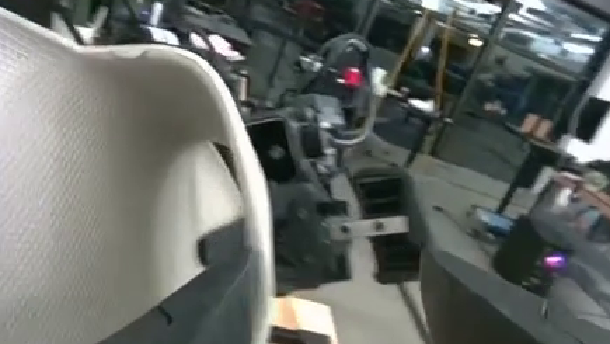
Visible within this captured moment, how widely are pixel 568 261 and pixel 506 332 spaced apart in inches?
143.58

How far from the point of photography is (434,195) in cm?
461.1

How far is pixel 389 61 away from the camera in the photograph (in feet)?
15.840

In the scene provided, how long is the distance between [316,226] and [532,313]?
169mm

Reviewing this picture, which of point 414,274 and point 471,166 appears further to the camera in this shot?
point 471,166

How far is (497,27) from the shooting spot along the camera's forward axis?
4941 millimetres

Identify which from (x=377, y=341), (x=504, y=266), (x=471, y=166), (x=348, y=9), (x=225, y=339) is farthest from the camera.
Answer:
(x=471, y=166)

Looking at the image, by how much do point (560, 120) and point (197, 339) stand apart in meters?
4.364

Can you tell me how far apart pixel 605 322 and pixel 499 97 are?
280.2 cm

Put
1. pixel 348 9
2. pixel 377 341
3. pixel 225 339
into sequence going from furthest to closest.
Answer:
1. pixel 348 9
2. pixel 377 341
3. pixel 225 339

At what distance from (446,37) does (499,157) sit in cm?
150.6

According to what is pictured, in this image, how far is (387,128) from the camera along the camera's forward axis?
5.079 meters

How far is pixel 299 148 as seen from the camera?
0.286 meters

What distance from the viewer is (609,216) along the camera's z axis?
2.971 m

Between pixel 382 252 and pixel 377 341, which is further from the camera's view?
pixel 377 341

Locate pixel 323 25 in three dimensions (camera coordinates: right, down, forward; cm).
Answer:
(19.4, -154.5, 490.6)

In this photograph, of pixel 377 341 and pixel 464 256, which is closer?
pixel 377 341

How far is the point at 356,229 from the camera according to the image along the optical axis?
0.250 meters

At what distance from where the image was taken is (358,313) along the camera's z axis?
2.425 metres

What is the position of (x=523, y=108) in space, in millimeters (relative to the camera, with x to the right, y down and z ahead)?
(2481, -713, 5187)

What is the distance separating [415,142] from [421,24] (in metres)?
1.250

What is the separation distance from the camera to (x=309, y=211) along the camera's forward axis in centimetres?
24.0

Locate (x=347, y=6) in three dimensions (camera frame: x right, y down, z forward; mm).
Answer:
(442, -1731, 4845)
